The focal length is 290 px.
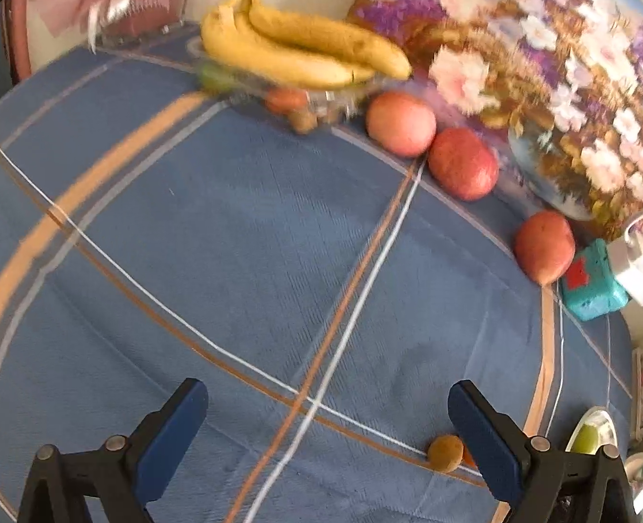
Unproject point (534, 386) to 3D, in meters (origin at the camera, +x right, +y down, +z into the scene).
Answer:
(0.193, 0.106, 0.194)

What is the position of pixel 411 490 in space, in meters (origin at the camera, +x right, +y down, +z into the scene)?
(0.057, 0.143, 0.136)

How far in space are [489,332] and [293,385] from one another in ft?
0.532

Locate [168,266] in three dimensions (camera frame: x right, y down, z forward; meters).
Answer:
(-0.093, 0.001, 0.161)

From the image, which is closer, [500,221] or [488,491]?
[488,491]

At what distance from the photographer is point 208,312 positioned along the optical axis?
0.156m

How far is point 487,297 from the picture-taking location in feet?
0.723

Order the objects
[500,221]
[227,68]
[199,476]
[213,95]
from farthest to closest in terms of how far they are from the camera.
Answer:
1. [500,221]
2. [213,95]
3. [227,68]
4. [199,476]

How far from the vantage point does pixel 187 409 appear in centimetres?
8.1

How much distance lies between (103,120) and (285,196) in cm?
20.7

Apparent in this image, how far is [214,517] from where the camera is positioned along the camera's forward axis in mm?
102

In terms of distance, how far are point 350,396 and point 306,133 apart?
216mm

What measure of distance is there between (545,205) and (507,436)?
1.110 ft

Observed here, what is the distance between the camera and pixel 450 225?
0.808 feet

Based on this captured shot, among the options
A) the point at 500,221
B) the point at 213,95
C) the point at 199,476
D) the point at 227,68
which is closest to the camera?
the point at 199,476

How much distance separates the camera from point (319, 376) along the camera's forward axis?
0.158 meters

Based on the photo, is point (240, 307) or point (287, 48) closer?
point (240, 307)

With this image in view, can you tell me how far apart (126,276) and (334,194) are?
0.158 metres

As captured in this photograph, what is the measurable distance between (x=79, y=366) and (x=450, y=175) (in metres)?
0.327

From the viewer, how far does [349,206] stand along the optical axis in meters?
0.220

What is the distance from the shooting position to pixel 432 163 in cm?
26.5

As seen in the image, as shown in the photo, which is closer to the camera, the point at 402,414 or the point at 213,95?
the point at 402,414

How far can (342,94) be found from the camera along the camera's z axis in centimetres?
21.6
